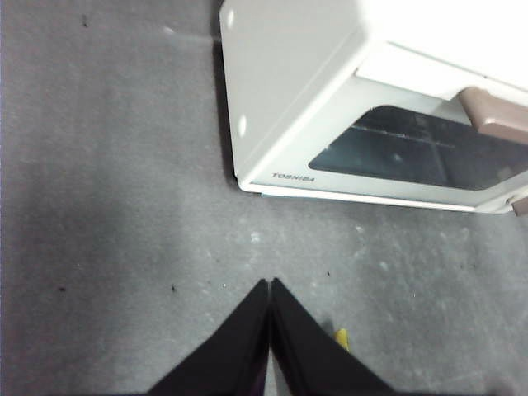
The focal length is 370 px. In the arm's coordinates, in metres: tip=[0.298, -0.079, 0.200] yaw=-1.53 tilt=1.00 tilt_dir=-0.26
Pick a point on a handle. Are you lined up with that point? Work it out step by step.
Handle: pixel (497, 117)
Going straight down, the gripper lands at: (163, 371)
Error right in the picture: about 0.134 m
Error up in the picture: about 0.113 m
Picture right, in the arm's axes = (cos(yaw), sin(yaw)) = (cos(-1.53), sin(-1.53)) = (0.041, -0.999)
Picture up, in the arm's axes = (-sin(yaw), cos(yaw)) = (0.999, 0.041)
Move = error right * picture right + error up * picture up = 0.134 * (0.041, -0.999) + 0.113 * (0.999, 0.041) = (0.118, -0.129) m
Goal = tip + move = (0.298, -0.079) + (0.118, -0.129) = (0.416, -0.208) m
Length of the move = sqrt(0.118^2 + (-0.129)^2) = 0.175 m
Lined up (within 0.02 m)? 0.175 >= 0.02, so no
